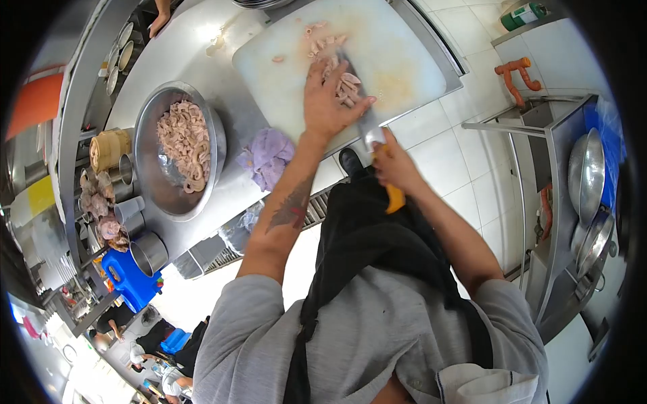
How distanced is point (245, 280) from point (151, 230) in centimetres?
79.3

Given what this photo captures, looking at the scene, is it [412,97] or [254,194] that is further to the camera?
[254,194]

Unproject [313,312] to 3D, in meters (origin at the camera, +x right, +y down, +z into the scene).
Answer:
(-0.011, 0.131, 0.222)

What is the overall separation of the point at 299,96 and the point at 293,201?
9.47 inches

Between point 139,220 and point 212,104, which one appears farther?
point 139,220

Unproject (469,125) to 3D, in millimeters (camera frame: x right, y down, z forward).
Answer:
(1006, -531, 1102)

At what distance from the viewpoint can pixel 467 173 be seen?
122.2 centimetres

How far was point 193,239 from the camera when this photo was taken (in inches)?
25.50

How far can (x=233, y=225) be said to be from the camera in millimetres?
1038

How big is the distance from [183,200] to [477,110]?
1.720 metres

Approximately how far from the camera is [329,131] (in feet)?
1.200

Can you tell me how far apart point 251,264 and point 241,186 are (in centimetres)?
28.9

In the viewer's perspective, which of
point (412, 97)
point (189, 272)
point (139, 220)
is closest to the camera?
point (412, 97)

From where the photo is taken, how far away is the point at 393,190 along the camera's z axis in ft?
1.344

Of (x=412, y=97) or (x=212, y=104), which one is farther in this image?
(x=212, y=104)

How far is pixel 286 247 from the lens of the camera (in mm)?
369

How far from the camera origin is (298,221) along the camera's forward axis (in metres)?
0.371

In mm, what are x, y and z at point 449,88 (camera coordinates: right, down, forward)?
(288, -260, 356)

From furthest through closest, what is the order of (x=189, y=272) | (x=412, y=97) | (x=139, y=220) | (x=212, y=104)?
(x=189, y=272) → (x=139, y=220) → (x=212, y=104) → (x=412, y=97)

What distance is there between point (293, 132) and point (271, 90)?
0.115 m

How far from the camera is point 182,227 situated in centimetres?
63.6

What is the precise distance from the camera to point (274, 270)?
0.314 m

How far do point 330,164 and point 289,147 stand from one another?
3.159 feet
